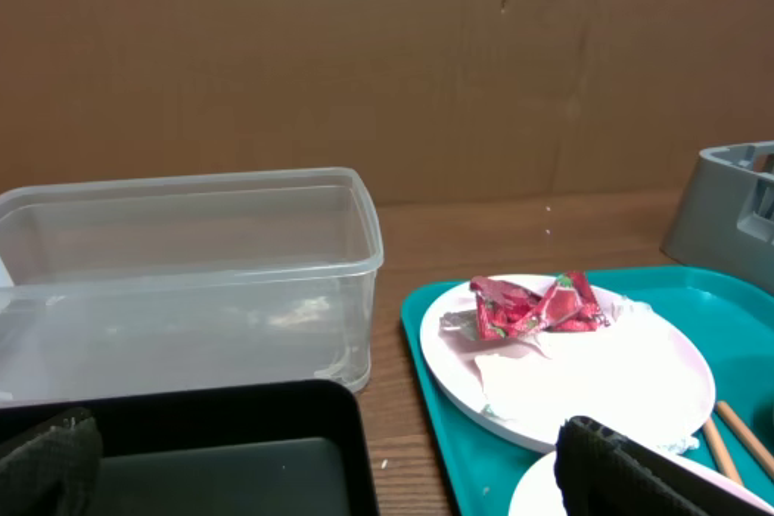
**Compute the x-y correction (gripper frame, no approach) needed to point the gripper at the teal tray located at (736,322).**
right: 32.9 cm; down: 13.8 cm

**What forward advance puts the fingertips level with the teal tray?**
25.4 cm

